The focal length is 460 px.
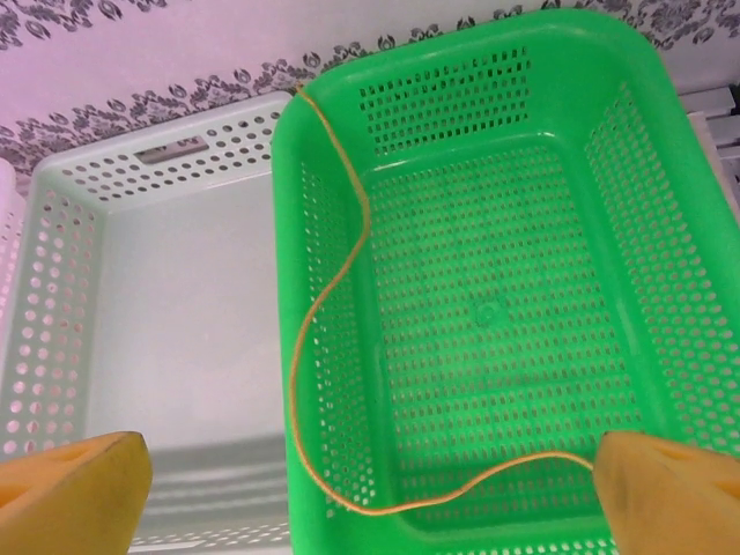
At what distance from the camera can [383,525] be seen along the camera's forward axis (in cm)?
30.3

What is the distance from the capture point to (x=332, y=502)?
0.861 feet

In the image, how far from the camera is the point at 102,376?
0.416 m

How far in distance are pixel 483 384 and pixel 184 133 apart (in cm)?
32.3

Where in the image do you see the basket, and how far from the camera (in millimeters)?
[648, 232], 300 millimeters

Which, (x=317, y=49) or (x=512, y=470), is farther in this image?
(x=317, y=49)

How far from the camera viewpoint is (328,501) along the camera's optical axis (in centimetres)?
25.9

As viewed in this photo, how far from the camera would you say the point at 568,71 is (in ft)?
1.089

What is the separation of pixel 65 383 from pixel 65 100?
0.244 meters

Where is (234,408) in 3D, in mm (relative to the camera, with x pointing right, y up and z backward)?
(-113, -105, -376)

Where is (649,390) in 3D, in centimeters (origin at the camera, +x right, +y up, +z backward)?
(18.8, -7.3, -30.4)

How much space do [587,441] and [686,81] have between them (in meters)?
0.321

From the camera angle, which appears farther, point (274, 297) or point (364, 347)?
point (274, 297)

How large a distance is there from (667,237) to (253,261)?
1.056 feet

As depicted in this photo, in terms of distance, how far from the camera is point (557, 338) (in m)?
0.333

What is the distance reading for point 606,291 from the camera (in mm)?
334

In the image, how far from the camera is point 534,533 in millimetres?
289
